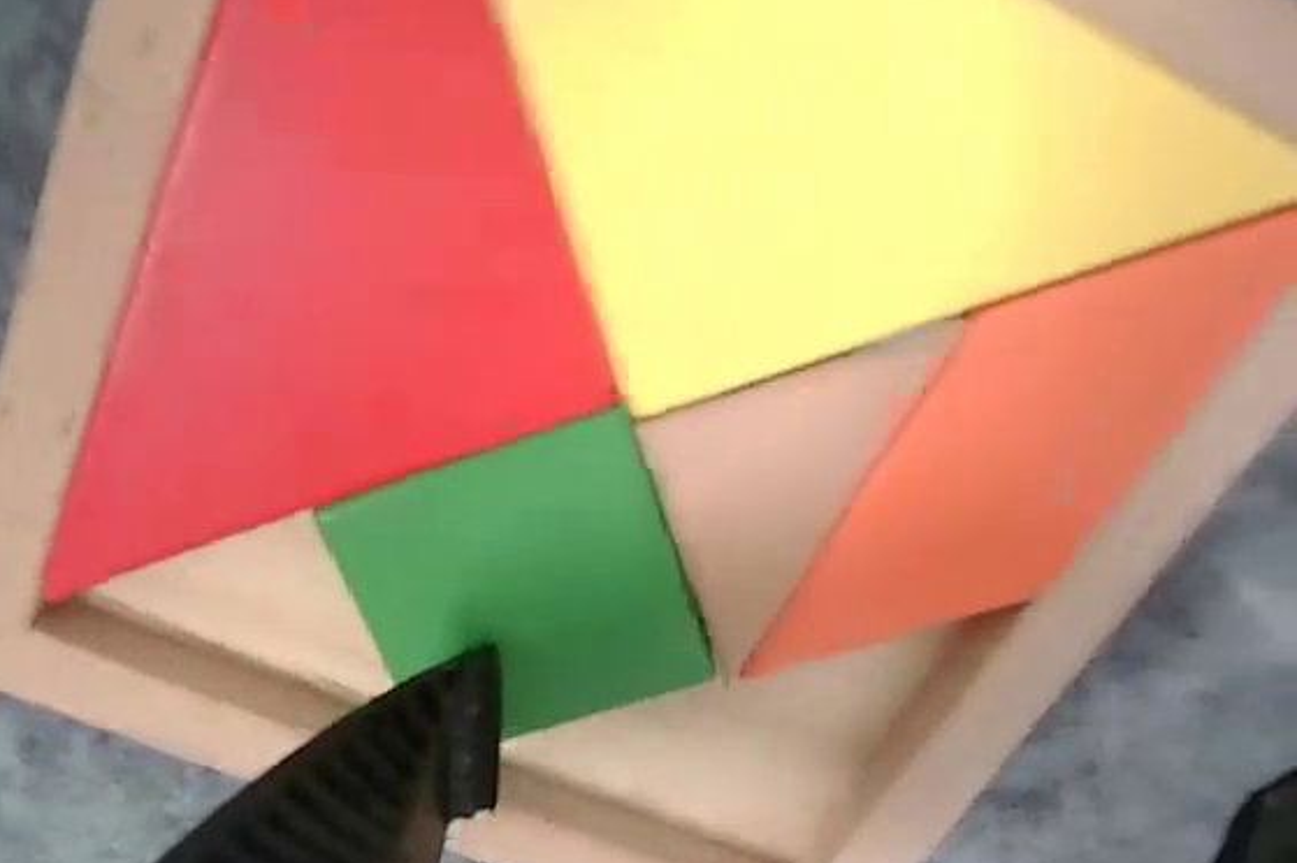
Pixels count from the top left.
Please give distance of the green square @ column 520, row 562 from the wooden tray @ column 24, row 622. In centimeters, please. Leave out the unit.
5.8

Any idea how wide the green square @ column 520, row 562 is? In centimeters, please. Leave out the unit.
3.7

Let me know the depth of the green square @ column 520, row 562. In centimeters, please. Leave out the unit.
12.0

